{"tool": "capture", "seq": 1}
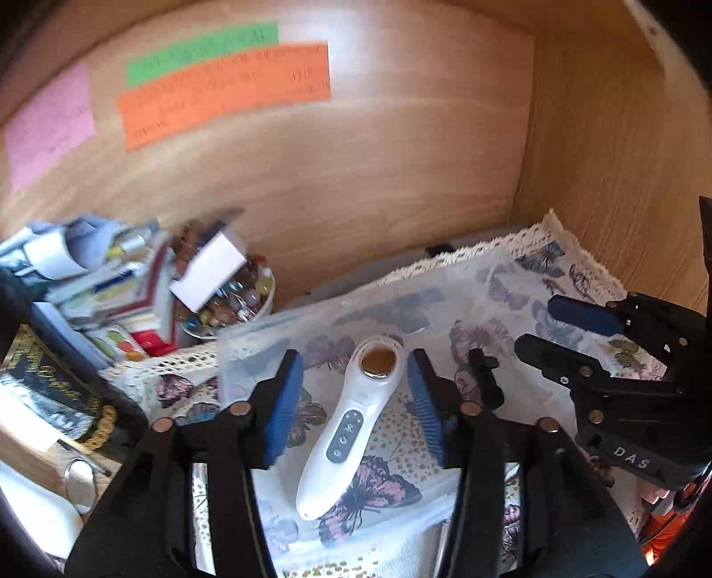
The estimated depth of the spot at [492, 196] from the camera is 38.5 cm.
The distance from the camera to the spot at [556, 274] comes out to 31.3 cm.
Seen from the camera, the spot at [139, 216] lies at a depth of 21.2 cm.
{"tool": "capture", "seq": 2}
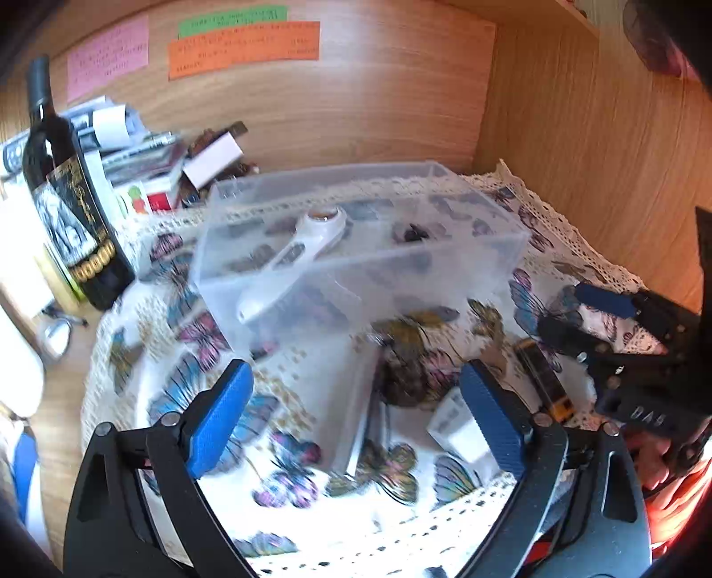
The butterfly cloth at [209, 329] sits 19.6 cm from the camera.
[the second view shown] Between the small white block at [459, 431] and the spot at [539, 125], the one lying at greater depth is the spot at [539, 125].
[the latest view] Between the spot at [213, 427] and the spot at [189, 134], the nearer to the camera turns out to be the spot at [213, 427].
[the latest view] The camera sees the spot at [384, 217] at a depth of 33.5 cm.
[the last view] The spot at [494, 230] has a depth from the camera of 23.2 cm.
